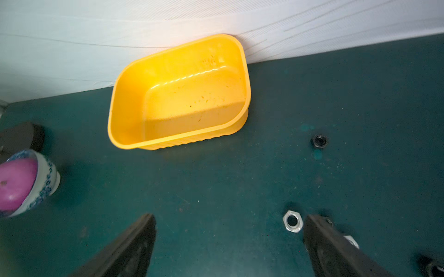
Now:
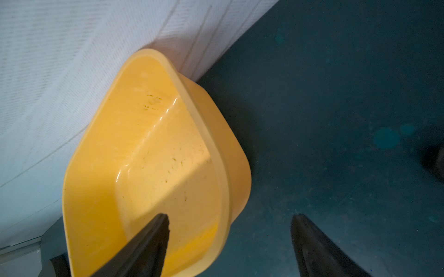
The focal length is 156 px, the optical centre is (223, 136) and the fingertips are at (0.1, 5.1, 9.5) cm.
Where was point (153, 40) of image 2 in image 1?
[235, 34]
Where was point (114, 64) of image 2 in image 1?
[211, 31]
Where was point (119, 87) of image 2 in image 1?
[205, 42]
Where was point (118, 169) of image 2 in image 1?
[156, 84]
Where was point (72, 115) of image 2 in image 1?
[167, 36]
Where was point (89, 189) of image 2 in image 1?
[135, 83]
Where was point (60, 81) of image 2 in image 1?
[184, 21]
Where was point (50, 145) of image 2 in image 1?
[135, 42]
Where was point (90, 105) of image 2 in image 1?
[179, 39]
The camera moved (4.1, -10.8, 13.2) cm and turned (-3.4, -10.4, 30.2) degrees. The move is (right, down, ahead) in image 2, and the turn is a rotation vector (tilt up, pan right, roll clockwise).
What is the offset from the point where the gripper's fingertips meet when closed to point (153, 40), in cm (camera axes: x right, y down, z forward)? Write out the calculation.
In image 1: (235, 34)
Lens distortion: small, but non-square pixels can throw off triangulation
Estimated depth ≈ 14.5 cm
Right of the camera ≈ -6.6 cm
Down from the camera ≈ -8.3 cm
From the fingertips = (right, down, depth) - fingertips = (-6.6, -8.3, 14.5) - (0.1, 5.1, 9.5) = (-6.7, -13.4, 5.0) cm
If I closed now, would that point be between the fingertips? no
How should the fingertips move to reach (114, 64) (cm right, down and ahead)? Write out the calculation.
In image 1: (211, 31)
Lens distortion: small, but non-square pixels can throw off triangulation
Estimated depth ≈ 15.2 cm
Right of the camera ≈ -10.7 cm
Down from the camera ≈ -6.5 cm
From the fingertips = (right, down, depth) - fingertips = (-10.7, -6.5, 15.2) - (0.1, 5.1, 9.5) = (-10.8, -11.6, 5.7) cm
If I closed now, would that point be between the fingertips? no
